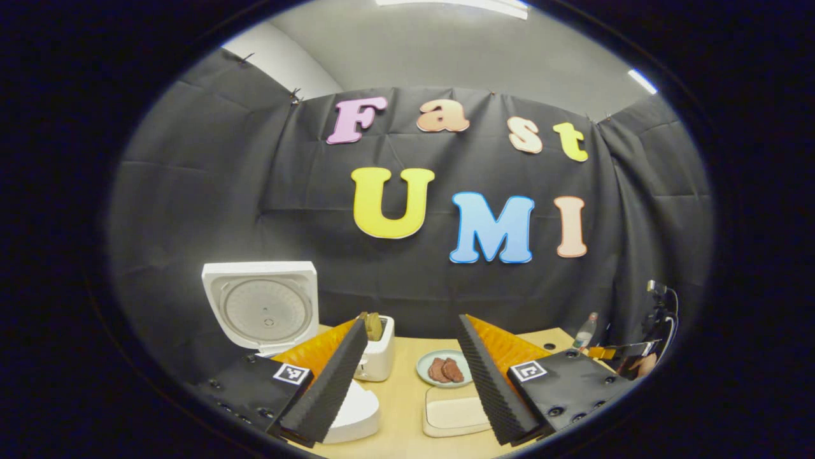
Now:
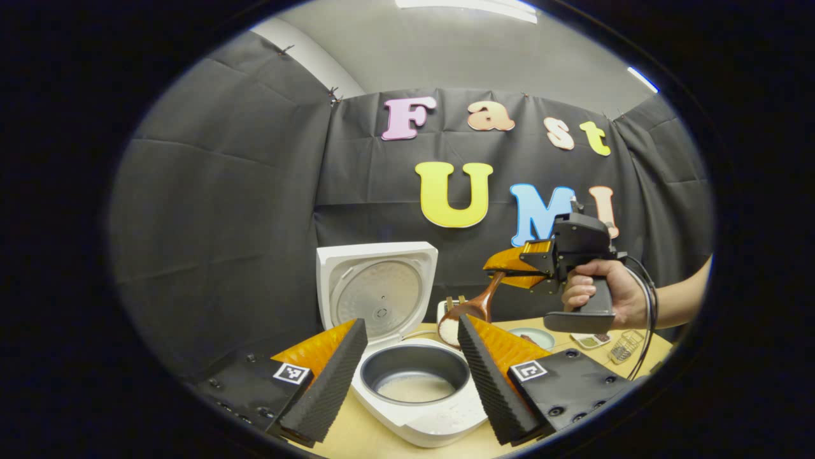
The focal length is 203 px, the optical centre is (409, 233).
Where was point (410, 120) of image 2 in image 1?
[356, 122]
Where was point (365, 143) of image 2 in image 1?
[311, 147]
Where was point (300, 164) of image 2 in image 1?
[248, 169]
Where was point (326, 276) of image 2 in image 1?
[209, 290]
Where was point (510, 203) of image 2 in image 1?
[452, 214]
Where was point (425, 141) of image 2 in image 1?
[368, 144]
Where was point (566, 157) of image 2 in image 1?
[530, 163]
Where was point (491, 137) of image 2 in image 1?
[440, 139]
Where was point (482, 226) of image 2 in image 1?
[418, 238]
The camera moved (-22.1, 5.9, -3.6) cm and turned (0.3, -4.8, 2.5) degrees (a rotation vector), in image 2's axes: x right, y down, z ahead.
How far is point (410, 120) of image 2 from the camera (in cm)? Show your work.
In image 1: (356, 122)
Lens distortion: too large to triangulate
Depth ≈ 92.4 cm
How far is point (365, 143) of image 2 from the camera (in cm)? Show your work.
In image 1: (311, 147)
Lens distortion: too large to triangulate
Depth ≈ 94.7 cm
